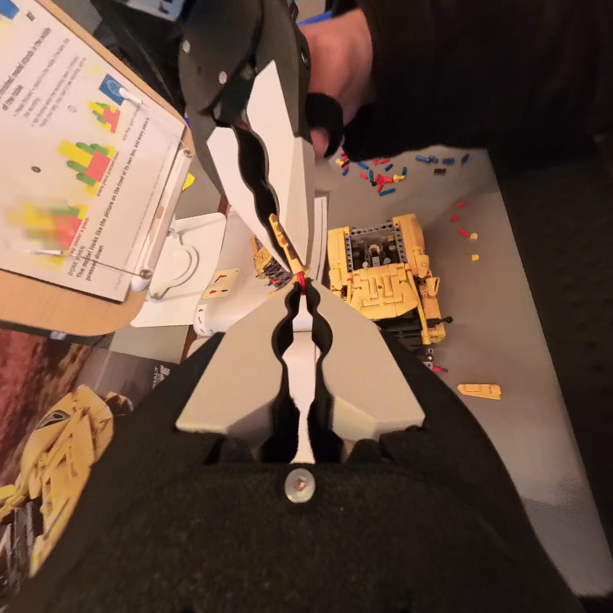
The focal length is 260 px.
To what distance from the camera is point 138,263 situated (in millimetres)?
298

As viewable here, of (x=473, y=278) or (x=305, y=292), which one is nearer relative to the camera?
(x=305, y=292)

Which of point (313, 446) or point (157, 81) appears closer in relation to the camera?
point (313, 446)

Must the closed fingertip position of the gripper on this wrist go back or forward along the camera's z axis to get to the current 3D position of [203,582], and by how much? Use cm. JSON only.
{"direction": "back", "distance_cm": 11.4}

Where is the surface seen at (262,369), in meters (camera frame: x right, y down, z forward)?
(-0.014, 0.020, 0.080)

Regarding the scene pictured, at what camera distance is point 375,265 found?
0.314m

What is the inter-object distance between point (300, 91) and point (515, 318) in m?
0.315

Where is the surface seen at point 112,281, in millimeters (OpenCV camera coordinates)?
(-210, -28, 279)

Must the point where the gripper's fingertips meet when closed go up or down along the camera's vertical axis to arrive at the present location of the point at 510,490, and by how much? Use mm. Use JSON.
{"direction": "down", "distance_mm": 52}

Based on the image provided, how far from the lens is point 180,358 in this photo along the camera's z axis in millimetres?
400

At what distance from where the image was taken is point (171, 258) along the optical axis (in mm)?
474

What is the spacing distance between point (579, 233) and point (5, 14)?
0.626 m

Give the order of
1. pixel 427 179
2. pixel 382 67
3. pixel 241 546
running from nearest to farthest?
pixel 241 546 → pixel 382 67 → pixel 427 179

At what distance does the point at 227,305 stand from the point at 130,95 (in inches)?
11.22

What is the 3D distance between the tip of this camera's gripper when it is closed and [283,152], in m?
0.070

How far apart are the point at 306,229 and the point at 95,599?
0.139 metres

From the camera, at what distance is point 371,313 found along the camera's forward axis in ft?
0.892

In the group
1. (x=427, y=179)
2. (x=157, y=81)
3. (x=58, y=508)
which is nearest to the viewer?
(x=58, y=508)

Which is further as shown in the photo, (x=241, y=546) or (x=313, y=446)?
(x=313, y=446)

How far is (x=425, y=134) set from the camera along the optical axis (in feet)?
0.789

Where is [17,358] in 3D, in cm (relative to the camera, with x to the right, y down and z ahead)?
(-25.4, 4.6, 22.6)

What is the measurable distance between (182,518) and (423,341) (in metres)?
0.265

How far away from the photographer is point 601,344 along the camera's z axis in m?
0.244

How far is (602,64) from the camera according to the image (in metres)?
0.219

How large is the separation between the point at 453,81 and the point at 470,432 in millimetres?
266

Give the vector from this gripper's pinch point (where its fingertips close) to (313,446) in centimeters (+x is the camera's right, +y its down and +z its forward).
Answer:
(0.7, 17.3, 13.9)

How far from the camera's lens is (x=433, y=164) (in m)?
0.400
